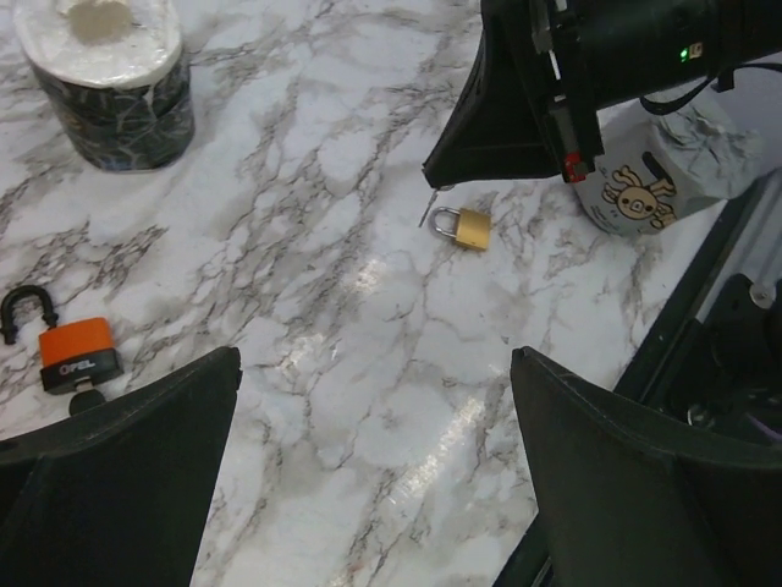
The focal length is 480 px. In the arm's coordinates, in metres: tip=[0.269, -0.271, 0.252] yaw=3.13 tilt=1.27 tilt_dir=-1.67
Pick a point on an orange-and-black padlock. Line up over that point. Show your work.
Orange-and-black padlock: pixel (80, 357)
Spot straight below the gripper: (304, 438)
Error right in the picture ≈ -0.154 m
Error up in the picture ≈ 0.045 m
Picture right, in the arm's axes = (cos(yaw), sin(yaw)) = (cos(3.13), sin(3.13)) = (-1.000, 0.012)
Picture up, in the arm's axes = (-sin(yaw), cos(yaw)) = (-0.012, -1.000)
Move = error right × picture right + error up × picture up = -0.154 × (-1.000, 0.012) + 0.045 × (-0.012, -1.000) = (0.153, -0.047) m
Goal = tip + move = (0.269, -0.271) + (0.153, -0.047) = (0.422, -0.318) m
Length of the move = √(0.153² + (-0.047)²) = 0.160 m
Lined up before the move (within 0.02 m)? 0.160 ≥ 0.02, so no
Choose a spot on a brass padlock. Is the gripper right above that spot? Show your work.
Brass padlock: pixel (473, 225)
Spot straight below the gripper: (304, 438)
Error right in the picture ≈ 0.141 m
Error up in the picture ≈ 0.193 m
Picture right, in the arm's axes = (cos(yaw), sin(yaw)) = (cos(3.13), sin(3.13)) = (-1.000, 0.012)
Picture up, in the arm's axes = (-sin(yaw), cos(yaw)) = (-0.012, -1.000)
Move = error right × picture right + error up × picture up = 0.141 × (-1.000, 0.012) + 0.193 × (-0.012, -1.000) = (-0.143, -0.191) m
Goal = tip + move = (0.269, -0.271) + (-0.143, -0.191) = (0.126, -0.462) m
Length of the move = √((-0.143)² + (-0.191)²) = 0.239 m
Lined up (within 0.02 m)? 0.239 ≥ 0.02, so no
